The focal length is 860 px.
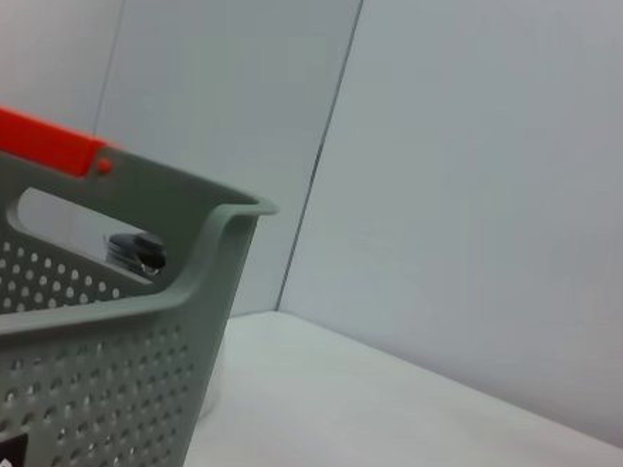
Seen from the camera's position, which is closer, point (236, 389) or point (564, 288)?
point (236, 389)

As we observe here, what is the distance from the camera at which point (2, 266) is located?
19.08 inches

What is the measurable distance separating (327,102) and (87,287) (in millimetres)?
559

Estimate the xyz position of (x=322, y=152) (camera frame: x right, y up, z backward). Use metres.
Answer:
(0.013, 0.093, -0.989)

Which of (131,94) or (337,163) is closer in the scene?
(131,94)

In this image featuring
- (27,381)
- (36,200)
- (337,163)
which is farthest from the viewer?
(337,163)

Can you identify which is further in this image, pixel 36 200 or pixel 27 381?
pixel 36 200

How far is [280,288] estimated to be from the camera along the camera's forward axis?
1012mm

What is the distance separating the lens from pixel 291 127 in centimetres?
91.8

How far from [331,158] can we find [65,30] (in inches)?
17.32

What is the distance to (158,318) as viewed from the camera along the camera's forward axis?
332 millimetres

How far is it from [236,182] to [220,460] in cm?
33.7

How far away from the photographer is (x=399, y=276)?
3.169 feet

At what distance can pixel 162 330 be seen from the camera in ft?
1.117

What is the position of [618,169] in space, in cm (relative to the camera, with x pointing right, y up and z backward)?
(29.9, 6.3, -87.8)

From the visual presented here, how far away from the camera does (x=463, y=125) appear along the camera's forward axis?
929 millimetres

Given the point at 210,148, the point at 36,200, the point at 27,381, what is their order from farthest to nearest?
the point at 210,148, the point at 36,200, the point at 27,381

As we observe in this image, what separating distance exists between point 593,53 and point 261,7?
1.098 ft

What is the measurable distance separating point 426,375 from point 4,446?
69.7 centimetres

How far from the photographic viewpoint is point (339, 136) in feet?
3.215

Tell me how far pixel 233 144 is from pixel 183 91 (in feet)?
0.356

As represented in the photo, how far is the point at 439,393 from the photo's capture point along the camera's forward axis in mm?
879

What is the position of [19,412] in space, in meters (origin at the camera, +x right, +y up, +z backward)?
(-0.093, -0.057, -0.274)
